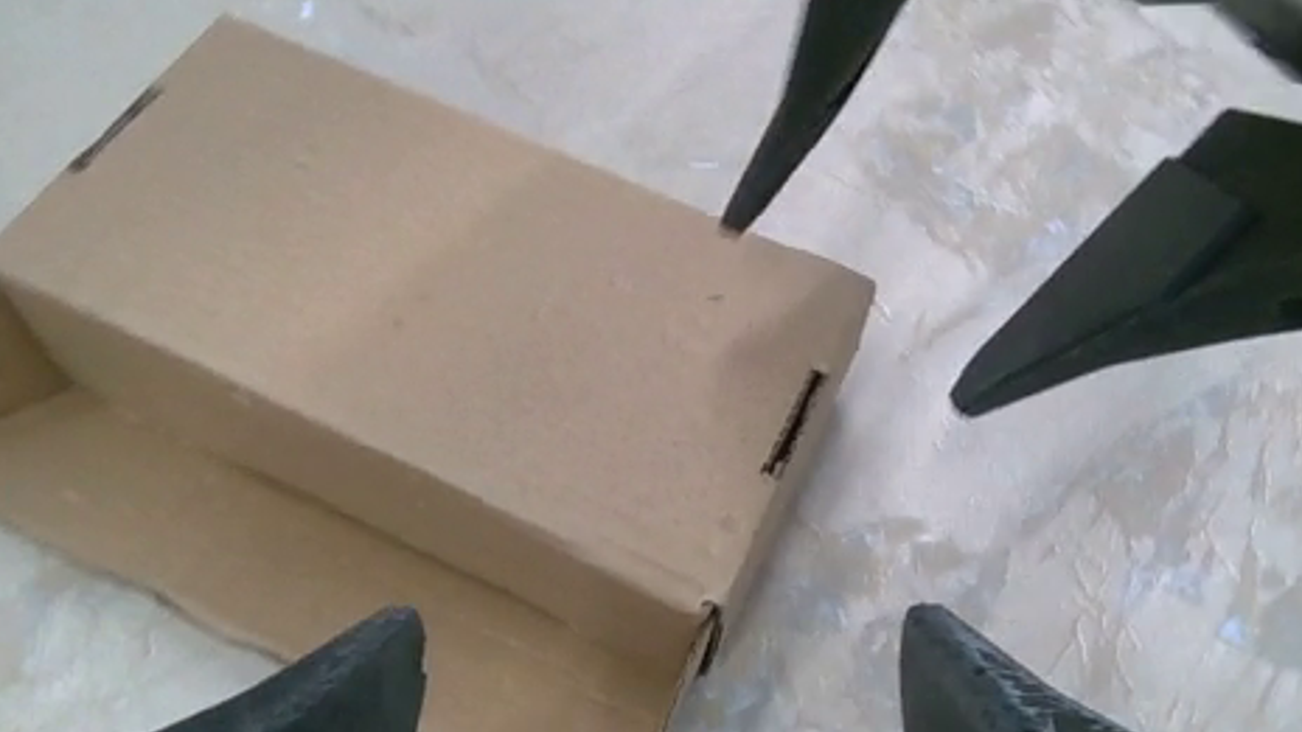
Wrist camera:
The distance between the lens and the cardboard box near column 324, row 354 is 0.23 metres.
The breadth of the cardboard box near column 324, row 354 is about 0.18 metres.
